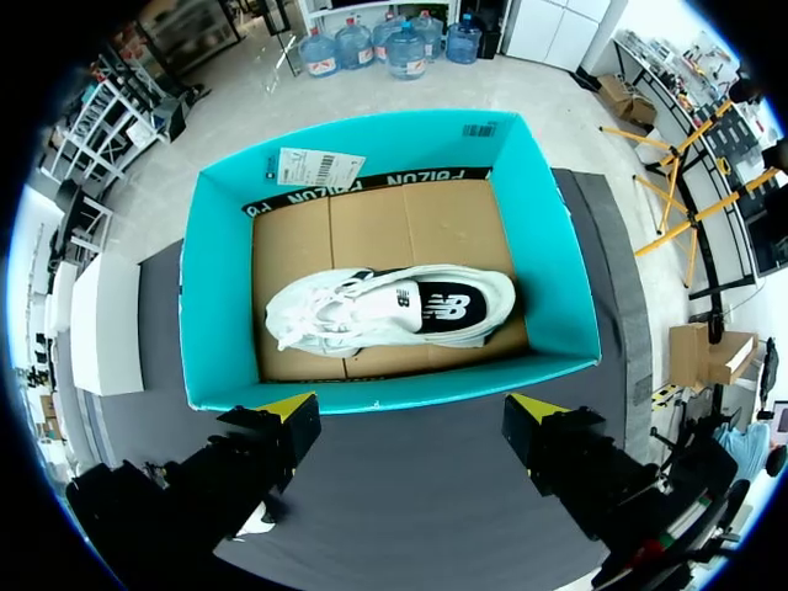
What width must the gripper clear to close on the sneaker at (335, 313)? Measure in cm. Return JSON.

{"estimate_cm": 7.3}

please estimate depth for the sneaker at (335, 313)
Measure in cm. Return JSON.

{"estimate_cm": 25.4}

